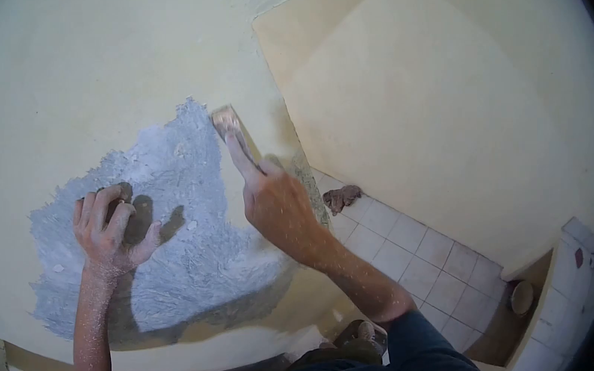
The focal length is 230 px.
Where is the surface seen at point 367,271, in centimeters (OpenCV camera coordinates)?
(9.8, 11.8, 29.1)

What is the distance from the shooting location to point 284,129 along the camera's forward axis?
39.6 cm

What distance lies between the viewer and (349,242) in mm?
2285

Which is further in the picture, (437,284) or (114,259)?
(437,284)

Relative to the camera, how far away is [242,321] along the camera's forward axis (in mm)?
655

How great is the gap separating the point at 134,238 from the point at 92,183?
105 mm

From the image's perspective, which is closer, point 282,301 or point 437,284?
point 282,301

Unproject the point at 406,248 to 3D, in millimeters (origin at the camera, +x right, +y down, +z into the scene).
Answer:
(1062, 613, 1981)

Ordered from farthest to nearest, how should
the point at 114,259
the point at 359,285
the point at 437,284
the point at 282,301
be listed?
the point at 437,284
the point at 282,301
the point at 359,285
the point at 114,259

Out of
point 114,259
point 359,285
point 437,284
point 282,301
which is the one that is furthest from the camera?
point 437,284

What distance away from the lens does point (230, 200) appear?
0.377m

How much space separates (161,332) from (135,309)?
14.4 cm

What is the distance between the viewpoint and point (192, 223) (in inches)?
13.19

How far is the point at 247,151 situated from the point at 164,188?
0.125 metres

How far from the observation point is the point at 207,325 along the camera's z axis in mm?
512

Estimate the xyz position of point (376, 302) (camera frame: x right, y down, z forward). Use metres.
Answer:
(0.121, 0.172, 0.295)

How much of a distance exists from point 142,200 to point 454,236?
2.476m

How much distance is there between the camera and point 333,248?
0.899ft

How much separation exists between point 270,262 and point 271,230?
356 mm

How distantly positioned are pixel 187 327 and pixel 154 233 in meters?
0.398

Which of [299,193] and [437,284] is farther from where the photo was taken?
[437,284]

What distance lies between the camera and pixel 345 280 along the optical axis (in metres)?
0.280

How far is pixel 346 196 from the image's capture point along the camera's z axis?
2424 mm
